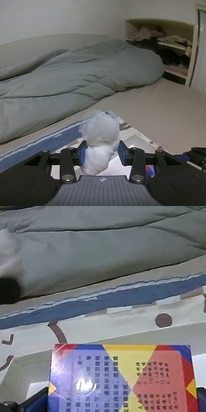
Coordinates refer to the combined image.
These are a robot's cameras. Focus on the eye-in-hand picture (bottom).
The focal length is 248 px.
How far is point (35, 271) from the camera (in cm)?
53.8
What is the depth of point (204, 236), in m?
0.516
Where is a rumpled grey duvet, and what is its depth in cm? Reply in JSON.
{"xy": [154, 208], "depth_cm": 51.0}
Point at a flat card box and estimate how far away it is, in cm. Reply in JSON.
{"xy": [123, 391], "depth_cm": 12.3}
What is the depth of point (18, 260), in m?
0.549
